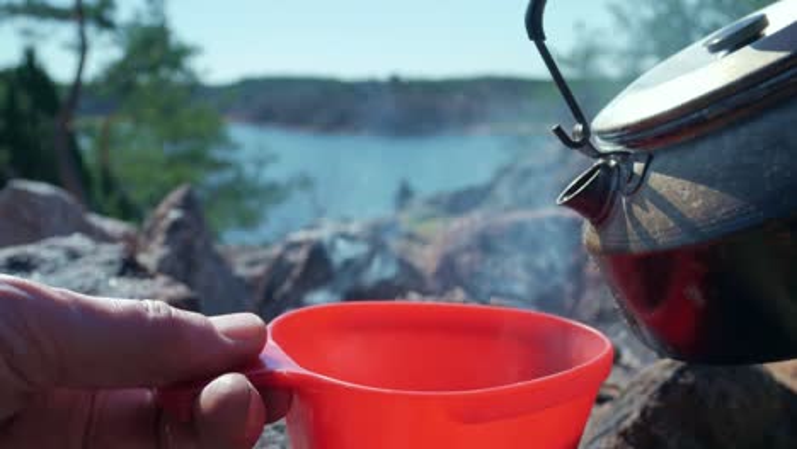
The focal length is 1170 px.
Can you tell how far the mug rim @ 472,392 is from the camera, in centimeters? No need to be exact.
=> 31 centimeters
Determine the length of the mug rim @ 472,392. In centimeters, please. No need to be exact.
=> 9 centimeters
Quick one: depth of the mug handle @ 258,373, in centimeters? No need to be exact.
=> 32 centimeters
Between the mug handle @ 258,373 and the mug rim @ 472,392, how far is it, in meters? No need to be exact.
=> 0.06 meters
